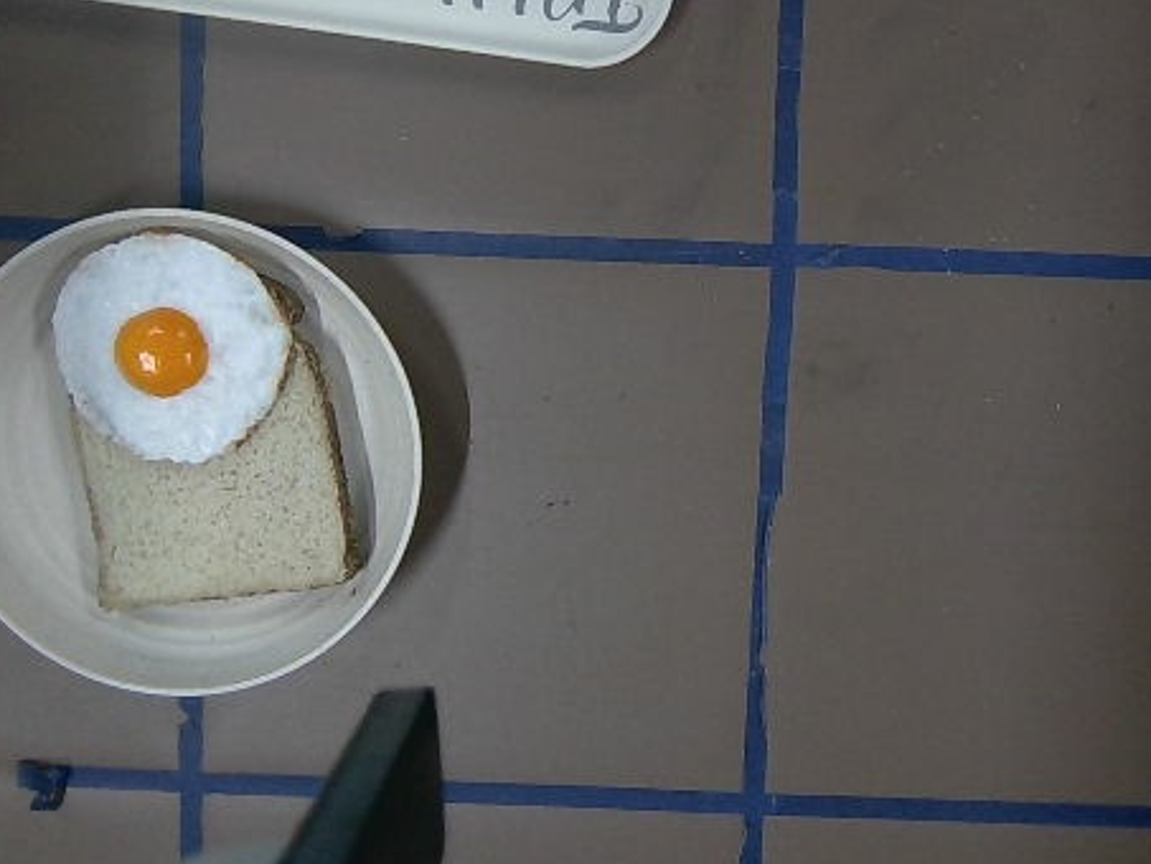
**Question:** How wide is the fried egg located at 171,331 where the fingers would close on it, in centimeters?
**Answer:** 9.4 centimeters

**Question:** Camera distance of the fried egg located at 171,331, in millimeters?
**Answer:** 464 millimeters

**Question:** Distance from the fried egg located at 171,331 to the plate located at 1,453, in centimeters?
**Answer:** 10.0 centimeters

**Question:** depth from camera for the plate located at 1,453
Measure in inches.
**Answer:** 19.2 inches

